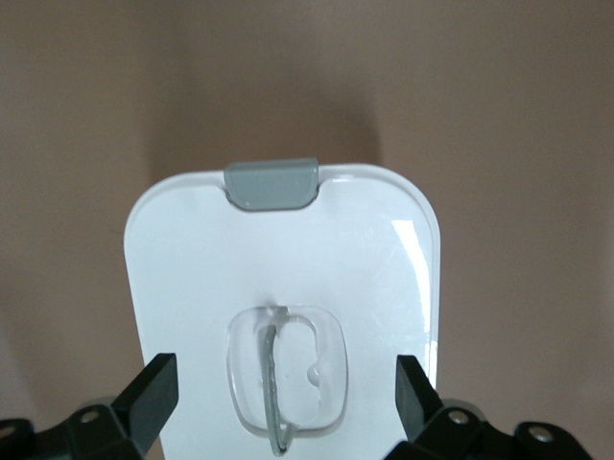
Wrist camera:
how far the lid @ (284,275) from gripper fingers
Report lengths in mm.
115 millimetres
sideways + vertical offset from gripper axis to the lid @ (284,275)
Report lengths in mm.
left by 9 millimetres; up by 22 millimetres
